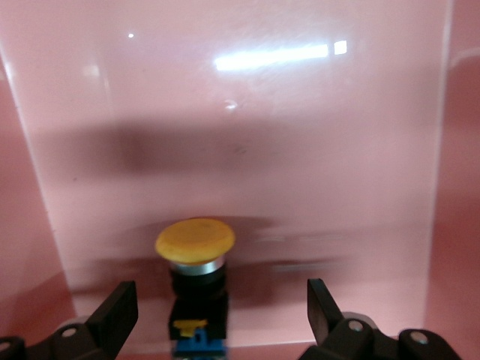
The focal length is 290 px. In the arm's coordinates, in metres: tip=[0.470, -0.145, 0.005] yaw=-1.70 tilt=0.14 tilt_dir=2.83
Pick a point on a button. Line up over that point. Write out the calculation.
Button: at (196, 254)
Spot straight below the gripper: (222, 286)
Gap right in the image: about -0.010 m
Gap up in the image: about 0.031 m
Image right, in the arm's axes = (cos(yaw), sin(yaw)) = (cos(-1.70), sin(-1.70)) = (-0.129, -0.992)
Image up, in the arm's axes = (-sin(yaw), cos(yaw)) = (0.992, -0.129)
Move = gap right * image right + gap up * image up = -0.010 * (-0.129, -0.992) + 0.031 * (0.992, -0.129) = (0.032, 0.006) m
New position = tip + move = (0.470, -0.145) + (0.032, 0.006) = (0.502, -0.139) m
Length of the move = sqrt(0.032^2 + 0.006^2) = 0.033 m
Lined up before moving (within 0.02 m)? 0.033 >= 0.02, so no
